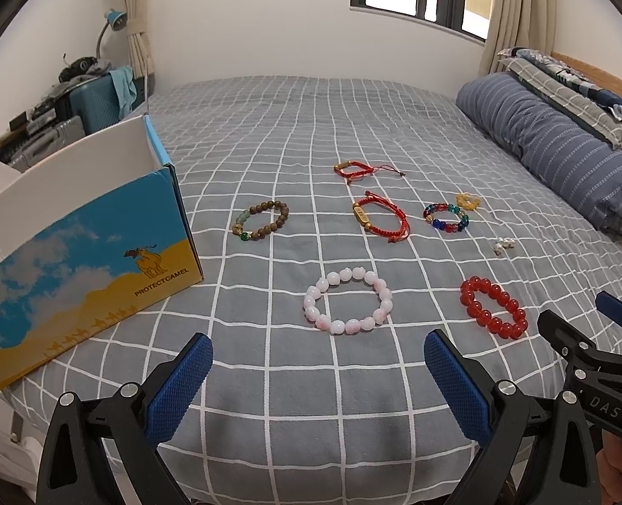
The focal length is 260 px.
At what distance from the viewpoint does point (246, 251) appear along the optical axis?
0.837 ft

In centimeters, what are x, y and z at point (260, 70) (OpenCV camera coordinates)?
(-23.9, -85.6, 99.3)

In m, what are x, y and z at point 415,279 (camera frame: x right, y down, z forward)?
(0.100, 0.025, 0.235)

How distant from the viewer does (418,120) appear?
2.523ft

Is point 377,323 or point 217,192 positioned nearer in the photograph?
point 377,323

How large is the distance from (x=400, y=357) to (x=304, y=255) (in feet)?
0.44

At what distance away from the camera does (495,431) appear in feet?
0.14

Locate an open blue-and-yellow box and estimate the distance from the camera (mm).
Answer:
(107, 257), 150 mm

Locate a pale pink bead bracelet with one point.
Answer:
(347, 302)

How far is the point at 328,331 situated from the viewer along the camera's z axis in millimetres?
196

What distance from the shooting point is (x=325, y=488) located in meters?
0.12

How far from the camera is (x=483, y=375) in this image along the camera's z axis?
2.62 inches

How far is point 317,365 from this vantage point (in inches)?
6.83

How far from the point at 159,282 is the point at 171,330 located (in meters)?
0.04

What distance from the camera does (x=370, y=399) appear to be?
6.03 inches

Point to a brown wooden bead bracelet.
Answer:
(260, 220)

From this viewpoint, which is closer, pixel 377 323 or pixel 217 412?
pixel 217 412

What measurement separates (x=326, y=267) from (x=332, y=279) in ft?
0.07

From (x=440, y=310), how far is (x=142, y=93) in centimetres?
146.0
